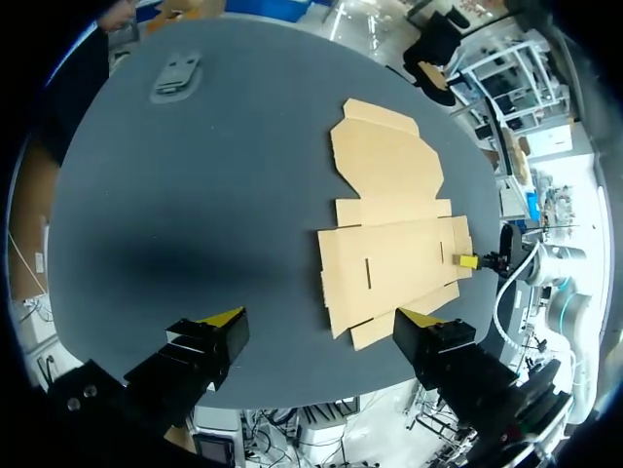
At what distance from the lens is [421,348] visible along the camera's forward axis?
0.080 metres

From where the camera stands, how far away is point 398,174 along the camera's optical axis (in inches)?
12.83

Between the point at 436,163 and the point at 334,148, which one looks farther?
the point at 436,163

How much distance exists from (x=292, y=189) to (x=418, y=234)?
9.19 inches

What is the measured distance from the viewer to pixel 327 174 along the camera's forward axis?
0.271 m

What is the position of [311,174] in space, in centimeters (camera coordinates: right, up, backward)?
(-1.1, 8.9, -26.3)

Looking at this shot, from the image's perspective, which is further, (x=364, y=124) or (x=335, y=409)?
(x=335, y=409)

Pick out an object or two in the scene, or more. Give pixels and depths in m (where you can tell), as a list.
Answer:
- box (389, 235): 0.310 m
- grey metal phone stand (178, 75)

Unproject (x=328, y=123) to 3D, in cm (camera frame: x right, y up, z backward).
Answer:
(1.3, 18.0, -27.7)

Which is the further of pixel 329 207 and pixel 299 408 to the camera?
pixel 299 408

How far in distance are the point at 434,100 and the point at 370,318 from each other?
1.629 m

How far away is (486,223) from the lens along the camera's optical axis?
0.484 m

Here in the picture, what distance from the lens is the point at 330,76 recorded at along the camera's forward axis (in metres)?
0.285

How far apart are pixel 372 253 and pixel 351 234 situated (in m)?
0.045

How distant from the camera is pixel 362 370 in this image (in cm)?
28.2

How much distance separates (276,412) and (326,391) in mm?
915

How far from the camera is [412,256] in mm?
329

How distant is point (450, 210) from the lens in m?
0.388
